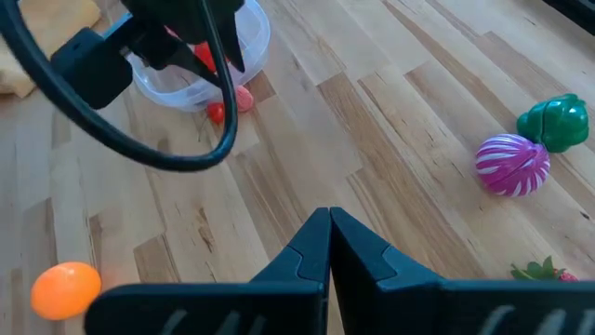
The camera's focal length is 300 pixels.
- the fruit at (x=67, y=287) approach depth from the fingertips (cm): 13
- Vertical fingertip aim correction toward the fruit at (x=67, y=287) (wrist cam): down
- sideways alignment to the fruit at (x=67, y=287) (cm; count right as positive): -23
